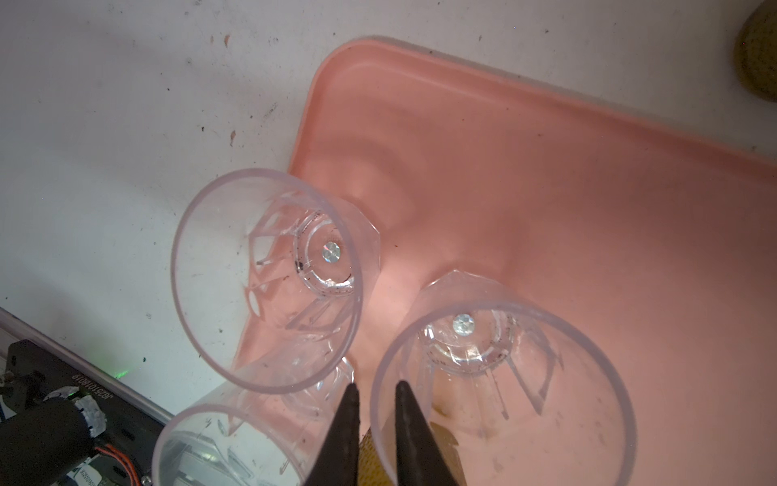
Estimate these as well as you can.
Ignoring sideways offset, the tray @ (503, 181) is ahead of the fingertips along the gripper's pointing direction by 4.1 inches.
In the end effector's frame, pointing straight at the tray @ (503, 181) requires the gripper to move up.
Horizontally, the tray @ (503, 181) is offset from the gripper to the right.
